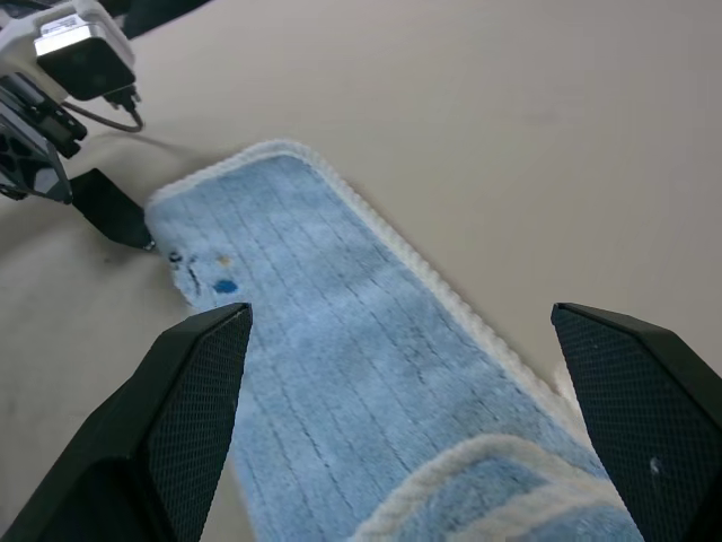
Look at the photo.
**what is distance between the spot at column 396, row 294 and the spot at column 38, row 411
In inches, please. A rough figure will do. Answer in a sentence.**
They're about 7 inches apart.

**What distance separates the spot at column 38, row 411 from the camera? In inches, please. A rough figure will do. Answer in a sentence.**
I'd estimate 8 inches.

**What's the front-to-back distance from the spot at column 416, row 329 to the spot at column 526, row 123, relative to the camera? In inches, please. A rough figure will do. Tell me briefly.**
About 3 inches.

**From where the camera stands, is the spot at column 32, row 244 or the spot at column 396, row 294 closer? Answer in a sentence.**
I'd say the spot at column 396, row 294.

